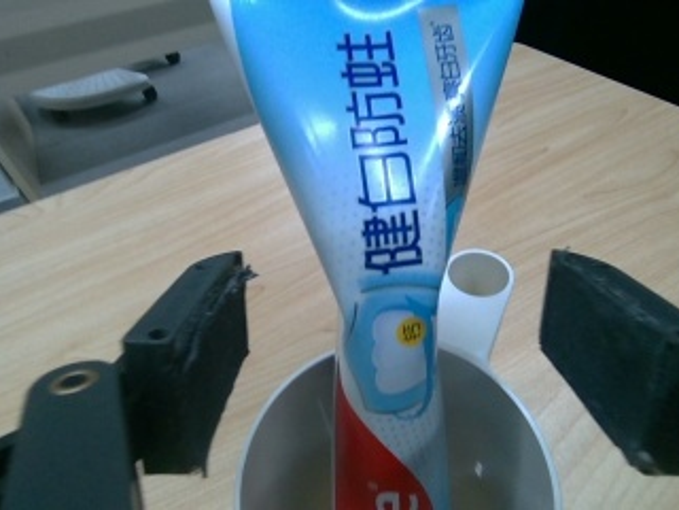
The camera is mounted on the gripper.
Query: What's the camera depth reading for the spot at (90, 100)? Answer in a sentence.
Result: I'd estimate 1745 millimetres.
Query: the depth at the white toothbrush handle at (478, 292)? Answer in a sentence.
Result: It's roughly 144 millimetres from the lens.
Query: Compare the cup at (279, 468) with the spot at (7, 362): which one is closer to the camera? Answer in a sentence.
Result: The closer one is the cup at (279, 468).
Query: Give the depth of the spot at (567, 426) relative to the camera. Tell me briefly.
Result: Estimated at 208 millimetres.
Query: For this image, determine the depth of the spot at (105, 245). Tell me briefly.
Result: Close to 329 millimetres.
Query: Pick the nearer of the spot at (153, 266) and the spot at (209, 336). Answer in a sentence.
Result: Pretty sure it's the spot at (209, 336).
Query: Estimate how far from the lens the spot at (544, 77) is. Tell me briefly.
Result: Approximately 449 millimetres.
